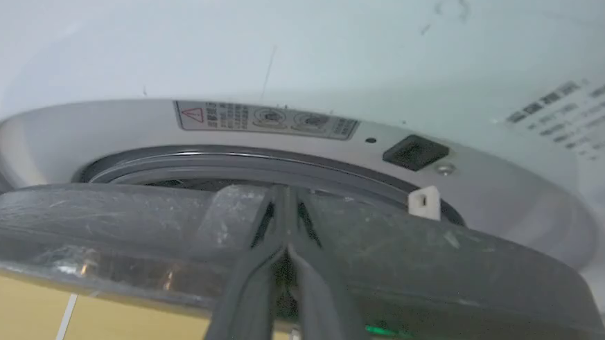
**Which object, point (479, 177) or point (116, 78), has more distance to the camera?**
Point (479, 177) is farther.

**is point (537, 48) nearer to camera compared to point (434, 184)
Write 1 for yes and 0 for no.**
1

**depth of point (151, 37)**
Depth: 9.0 cm.

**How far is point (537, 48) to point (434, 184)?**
11.5 cm

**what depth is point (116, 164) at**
I'd estimate 20.8 cm.

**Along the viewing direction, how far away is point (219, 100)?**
Around 11.2 cm.

